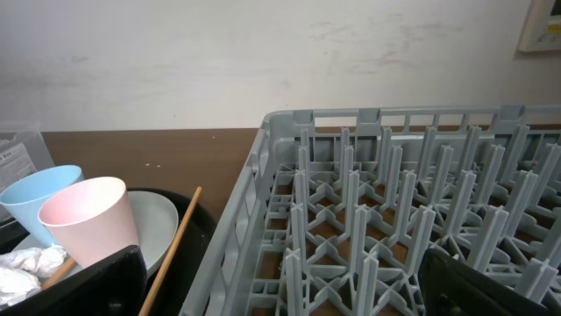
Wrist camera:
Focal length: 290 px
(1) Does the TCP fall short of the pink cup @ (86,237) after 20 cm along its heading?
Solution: nope
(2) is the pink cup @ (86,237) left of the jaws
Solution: yep
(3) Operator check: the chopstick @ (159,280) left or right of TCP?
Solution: left
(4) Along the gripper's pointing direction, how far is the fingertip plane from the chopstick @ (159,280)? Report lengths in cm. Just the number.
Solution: 13.0
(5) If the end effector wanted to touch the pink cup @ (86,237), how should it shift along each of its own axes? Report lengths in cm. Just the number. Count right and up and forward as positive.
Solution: -18.0, -10.6, 13.5
